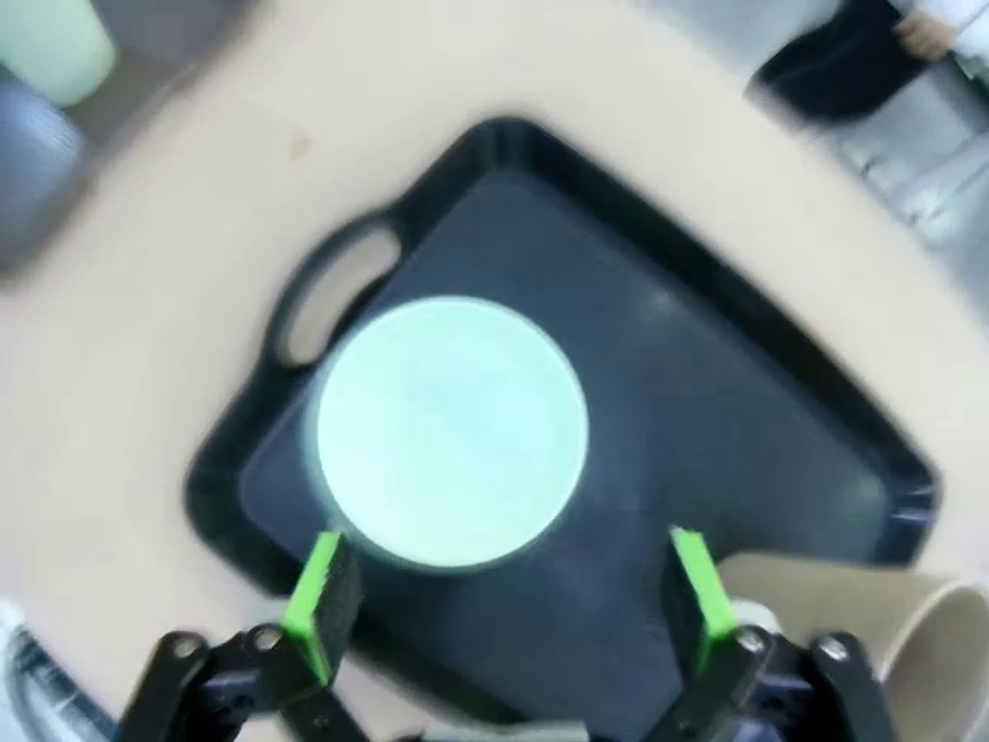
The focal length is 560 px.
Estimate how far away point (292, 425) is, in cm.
27.7
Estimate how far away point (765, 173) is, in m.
0.33
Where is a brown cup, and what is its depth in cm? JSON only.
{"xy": [869, 600], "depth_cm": 16.1}
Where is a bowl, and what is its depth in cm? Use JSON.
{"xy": [452, 432], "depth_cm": 23.9}
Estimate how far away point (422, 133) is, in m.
0.31
